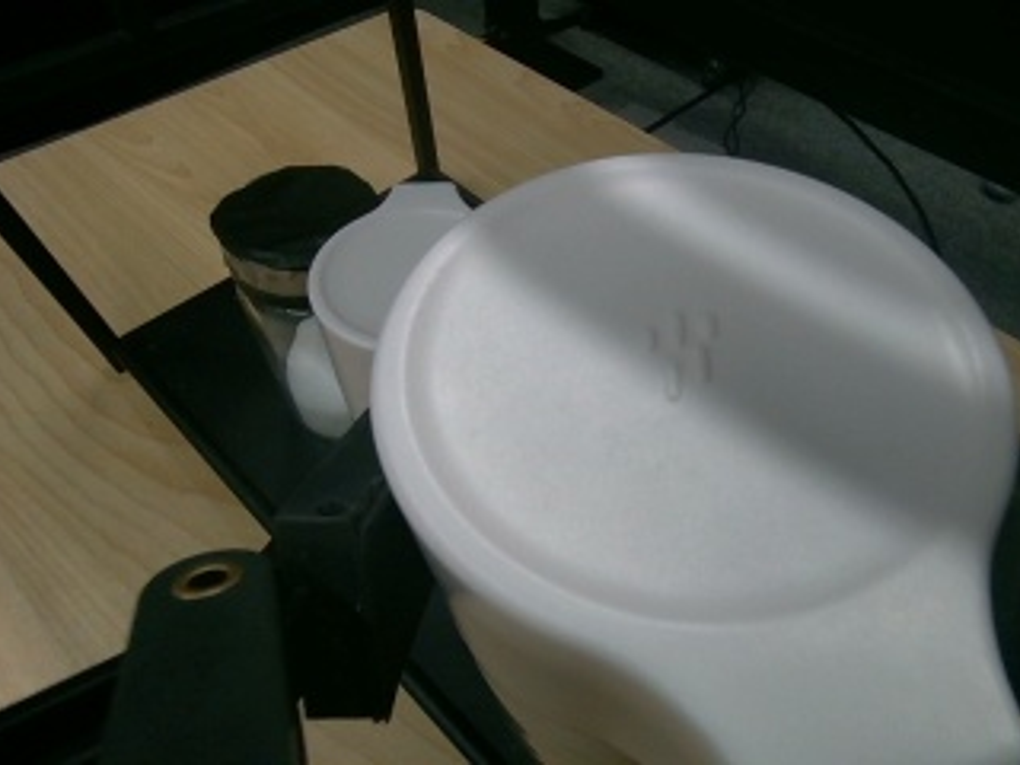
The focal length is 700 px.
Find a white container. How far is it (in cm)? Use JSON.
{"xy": [693, 444], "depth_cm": 7.1}
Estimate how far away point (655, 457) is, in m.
0.07
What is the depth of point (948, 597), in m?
0.06
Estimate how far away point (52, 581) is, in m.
0.28
